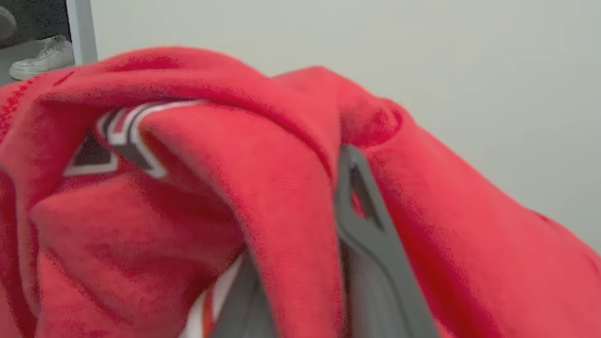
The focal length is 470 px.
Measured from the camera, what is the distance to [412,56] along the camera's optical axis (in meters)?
0.60

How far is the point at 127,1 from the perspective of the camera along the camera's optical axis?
765 mm

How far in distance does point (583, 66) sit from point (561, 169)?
0.14 m

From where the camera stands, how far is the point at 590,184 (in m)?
0.58

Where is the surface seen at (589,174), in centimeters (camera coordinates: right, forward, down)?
(37.0, 57.4, 0.8)

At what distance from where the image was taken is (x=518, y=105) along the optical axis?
0.57 metres

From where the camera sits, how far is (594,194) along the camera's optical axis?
58.2 centimetres

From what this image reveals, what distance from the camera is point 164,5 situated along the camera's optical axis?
0.74 m

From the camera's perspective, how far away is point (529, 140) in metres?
0.59

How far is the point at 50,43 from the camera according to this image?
165.2 cm

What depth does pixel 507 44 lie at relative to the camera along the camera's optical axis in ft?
1.79

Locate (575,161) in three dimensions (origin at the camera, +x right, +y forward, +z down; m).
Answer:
(0.353, 0.573, -0.009)

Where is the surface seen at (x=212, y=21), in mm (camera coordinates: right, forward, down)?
(-137, 711, -228)

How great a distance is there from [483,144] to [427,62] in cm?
13.5
